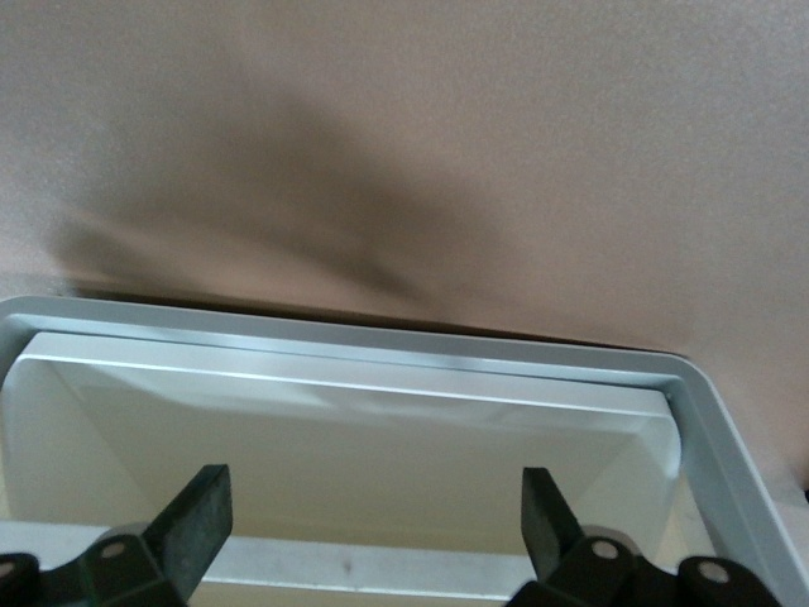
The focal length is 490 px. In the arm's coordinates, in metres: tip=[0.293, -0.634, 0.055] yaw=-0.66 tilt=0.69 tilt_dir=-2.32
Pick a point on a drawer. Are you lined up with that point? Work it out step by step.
Drawer: pixel (379, 367)
Going straight down, the gripper lands at: (388, 399)
Error right in the picture ≈ -0.004 m
Error up in the picture ≈ 0.011 m
Picture right, in the arm's axes = (cos(yaw), sin(yaw)) = (cos(-0.66), sin(-0.66)) = (0.790, -0.613)
Picture up, in the arm's axes = (-sin(yaw), cos(yaw)) = (0.613, 0.790)
Move = error right * picture right + error up * picture up = -0.004 * (0.790, -0.613) + 0.011 * (0.613, 0.790) = (0.004, 0.011) m
New position = tip + move = (0.293, -0.634) + (0.004, 0.011) = (0.297, -0.623) m
Distance to move = sqrt(0.004^2 + 0.011^2) = 0.012 m
Lined up (within 0.02 m)? 0.012 < 0.02, so yes
